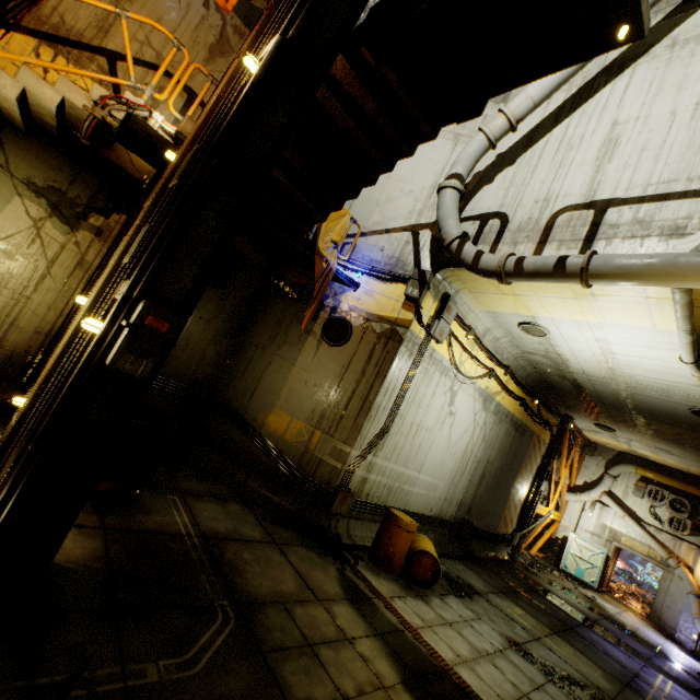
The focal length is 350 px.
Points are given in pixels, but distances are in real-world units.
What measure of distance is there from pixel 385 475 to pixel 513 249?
20.9 ft

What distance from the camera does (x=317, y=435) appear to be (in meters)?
8.67

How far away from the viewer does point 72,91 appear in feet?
17.6

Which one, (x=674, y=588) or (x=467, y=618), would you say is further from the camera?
(x=674, y=588)

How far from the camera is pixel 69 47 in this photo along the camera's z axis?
21.9 feet

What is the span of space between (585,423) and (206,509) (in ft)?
58.5

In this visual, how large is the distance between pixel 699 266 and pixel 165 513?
887 cm

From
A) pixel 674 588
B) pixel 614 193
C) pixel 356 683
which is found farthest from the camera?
pixel 674 588

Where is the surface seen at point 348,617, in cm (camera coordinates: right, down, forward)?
(-3, 421, 550)

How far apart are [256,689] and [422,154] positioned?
11516 mm

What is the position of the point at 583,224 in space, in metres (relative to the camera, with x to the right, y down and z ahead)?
(4.53, -2.43, 6.80)

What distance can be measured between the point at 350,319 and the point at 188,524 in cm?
570

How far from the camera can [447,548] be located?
11844 mm

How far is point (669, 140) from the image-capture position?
637 centimetres

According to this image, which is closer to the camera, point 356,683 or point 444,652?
point 356,683

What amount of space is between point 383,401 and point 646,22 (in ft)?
24.3

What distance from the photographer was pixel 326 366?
905cm

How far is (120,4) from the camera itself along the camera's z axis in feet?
23.0

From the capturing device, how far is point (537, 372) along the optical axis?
13273mm

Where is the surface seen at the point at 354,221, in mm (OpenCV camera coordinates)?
(129, -3359, 9148)

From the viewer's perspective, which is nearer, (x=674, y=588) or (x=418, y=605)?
(x=418, y=605)

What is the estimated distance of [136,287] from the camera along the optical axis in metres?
3.16

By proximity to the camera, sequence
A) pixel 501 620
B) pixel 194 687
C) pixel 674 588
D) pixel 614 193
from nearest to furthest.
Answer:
pixel 194 687
pixel 614 193
pixel 501 620
pixel 674 588
